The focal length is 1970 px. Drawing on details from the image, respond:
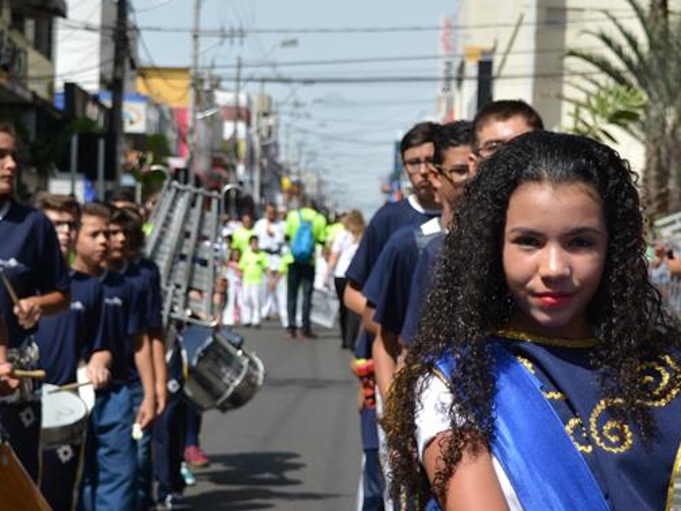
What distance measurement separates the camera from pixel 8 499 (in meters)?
6.82

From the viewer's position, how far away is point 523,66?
2580 inches

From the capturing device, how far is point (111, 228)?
1083 centimetres

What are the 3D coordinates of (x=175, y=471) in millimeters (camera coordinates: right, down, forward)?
(-1113, 1466, 13467)

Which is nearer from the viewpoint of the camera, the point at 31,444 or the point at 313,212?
the point at 31,444

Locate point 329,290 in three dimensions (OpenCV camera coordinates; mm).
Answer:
(-159, 527, 29671)

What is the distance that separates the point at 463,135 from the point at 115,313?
12.5 feet

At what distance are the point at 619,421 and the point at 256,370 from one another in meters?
9.56

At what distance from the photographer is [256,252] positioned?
35.3m

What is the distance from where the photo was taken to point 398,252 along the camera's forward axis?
7.24 metres

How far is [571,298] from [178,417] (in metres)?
9.79

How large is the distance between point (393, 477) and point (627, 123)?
29.1 m

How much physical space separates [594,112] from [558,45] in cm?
3285

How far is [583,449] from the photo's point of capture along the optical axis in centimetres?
354

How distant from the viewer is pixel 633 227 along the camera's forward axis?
3924 mm

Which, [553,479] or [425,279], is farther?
[425,279]

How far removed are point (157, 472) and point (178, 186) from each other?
2.87 meters

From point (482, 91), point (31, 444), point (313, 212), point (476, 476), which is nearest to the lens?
point (476, 476)

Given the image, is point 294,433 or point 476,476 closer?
point 476,476

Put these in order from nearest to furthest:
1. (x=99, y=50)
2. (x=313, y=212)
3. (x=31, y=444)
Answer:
1. (x=31, y=444)
2. (x=313, y=212)
3. (x=99, y=50)

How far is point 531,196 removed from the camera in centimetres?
380

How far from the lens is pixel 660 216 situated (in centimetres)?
3148

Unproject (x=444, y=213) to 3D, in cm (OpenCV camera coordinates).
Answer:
(39, -16, 734)
